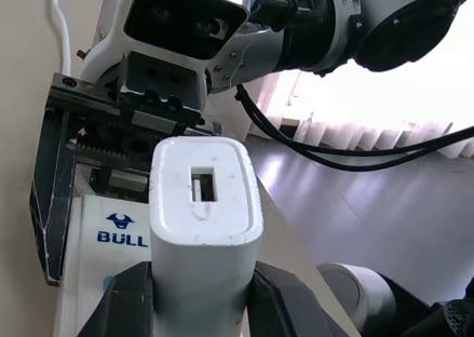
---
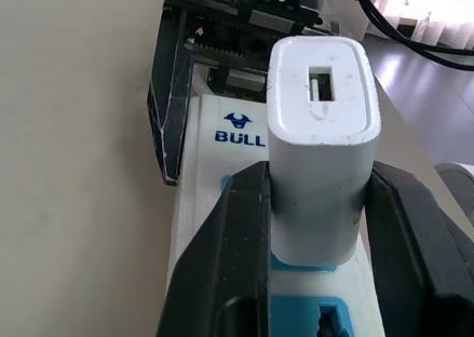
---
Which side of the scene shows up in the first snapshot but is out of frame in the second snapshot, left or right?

Right

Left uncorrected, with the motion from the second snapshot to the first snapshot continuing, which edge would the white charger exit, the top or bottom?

Bottom

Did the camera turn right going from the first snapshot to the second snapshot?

No

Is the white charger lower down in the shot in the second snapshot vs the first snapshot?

No

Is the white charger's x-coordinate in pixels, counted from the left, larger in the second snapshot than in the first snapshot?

Yes

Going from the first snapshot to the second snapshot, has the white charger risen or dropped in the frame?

Risen

